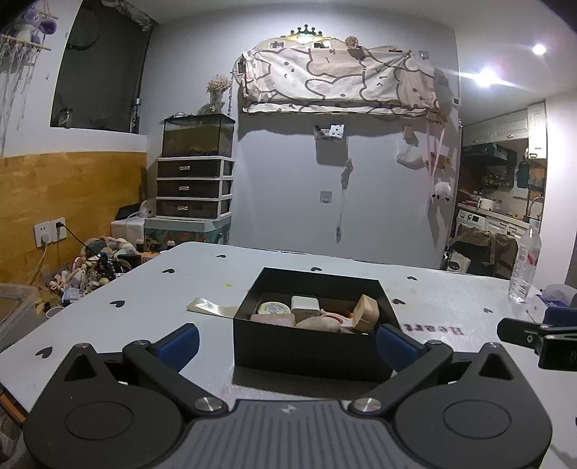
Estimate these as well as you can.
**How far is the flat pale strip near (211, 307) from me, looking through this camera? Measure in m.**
0.44

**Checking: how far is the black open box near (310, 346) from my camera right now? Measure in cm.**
29

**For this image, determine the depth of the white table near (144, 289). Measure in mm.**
474

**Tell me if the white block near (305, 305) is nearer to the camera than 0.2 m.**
nope

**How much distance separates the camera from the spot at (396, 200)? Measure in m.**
1.20

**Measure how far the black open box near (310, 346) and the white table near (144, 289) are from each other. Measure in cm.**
36

